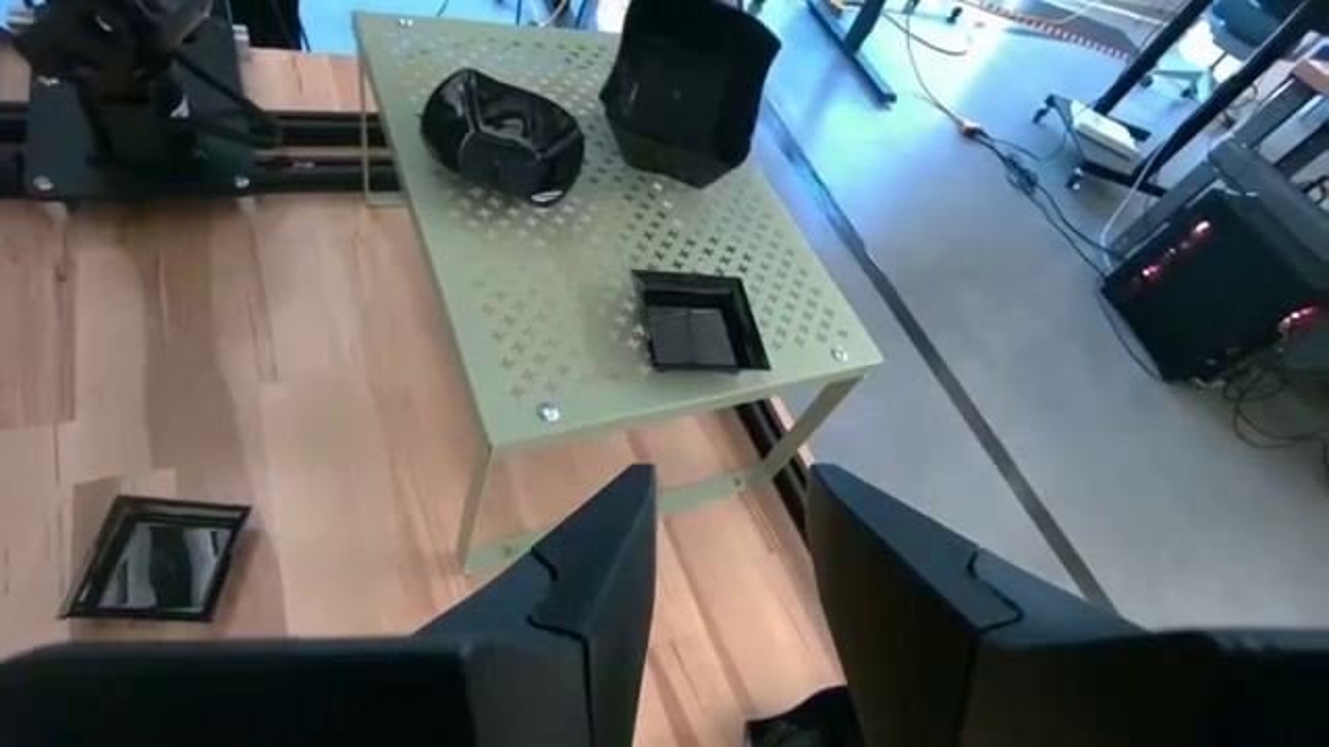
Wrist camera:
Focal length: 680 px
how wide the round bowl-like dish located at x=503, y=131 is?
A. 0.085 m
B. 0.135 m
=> A. 0.085 m
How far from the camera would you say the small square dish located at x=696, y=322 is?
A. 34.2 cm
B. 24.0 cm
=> A. 34.2 cm
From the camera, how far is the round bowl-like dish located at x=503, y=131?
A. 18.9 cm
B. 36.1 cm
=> B. 36.1 cm
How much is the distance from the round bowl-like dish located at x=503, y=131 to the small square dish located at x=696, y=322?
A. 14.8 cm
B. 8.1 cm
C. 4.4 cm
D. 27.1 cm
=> A. 14.8 cm
